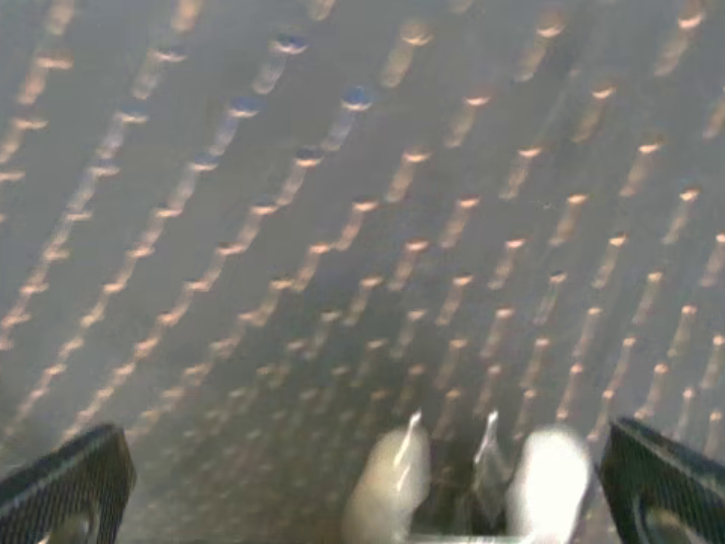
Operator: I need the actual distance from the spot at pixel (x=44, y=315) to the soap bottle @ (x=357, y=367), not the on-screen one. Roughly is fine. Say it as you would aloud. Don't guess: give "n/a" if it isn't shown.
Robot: n/a
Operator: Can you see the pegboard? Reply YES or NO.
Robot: YES.
